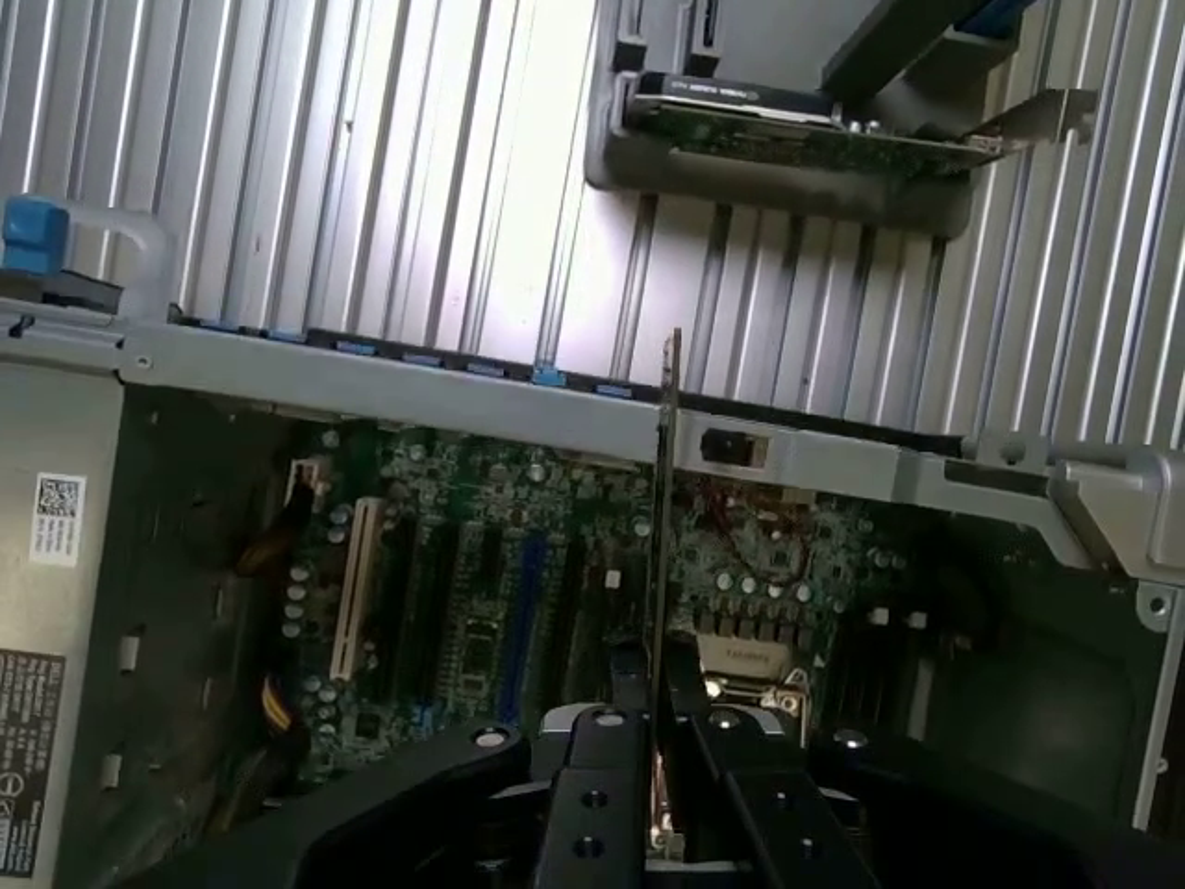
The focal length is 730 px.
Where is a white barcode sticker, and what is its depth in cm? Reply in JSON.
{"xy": [56, 538], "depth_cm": 20.3}
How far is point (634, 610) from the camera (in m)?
0.36
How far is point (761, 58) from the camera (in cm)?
36.6
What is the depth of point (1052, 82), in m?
0.39
